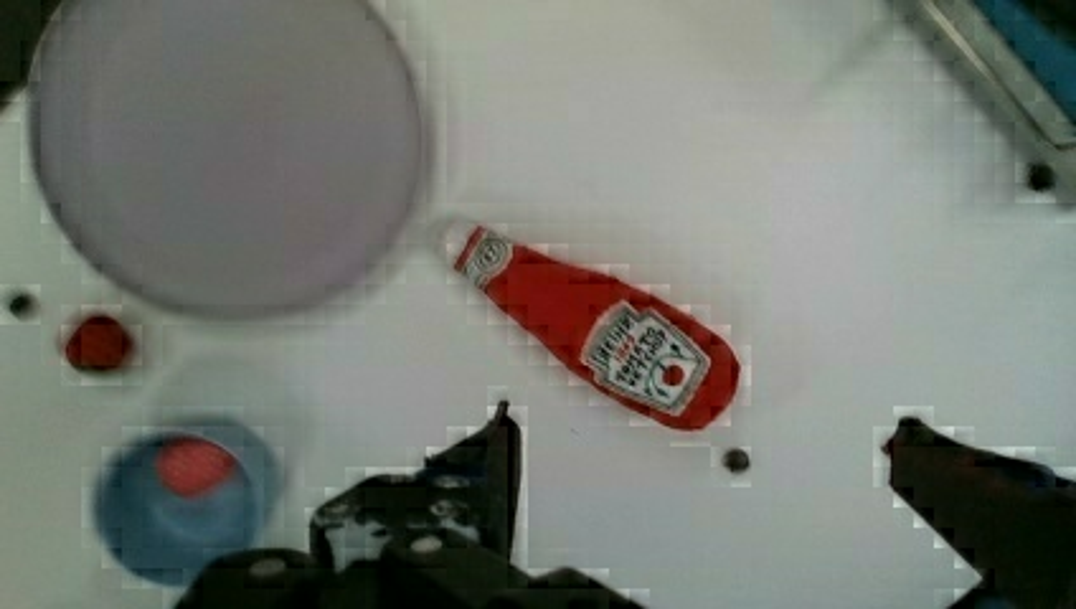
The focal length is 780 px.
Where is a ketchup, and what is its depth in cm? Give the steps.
Location: (625, 341)
Opposite edges: (444, 243), (728, 400)
Apparent span = √((728 − 444)² + (400 − 243)²) = 325 px
True span ≈ 21.0 cm
Distance = focal length × true span ÷ apparent span = 780 × 21.0 ÷ 325 = 50.4 cm
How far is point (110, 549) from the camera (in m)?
0.48
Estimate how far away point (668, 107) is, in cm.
53.0
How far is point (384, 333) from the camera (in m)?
0.52
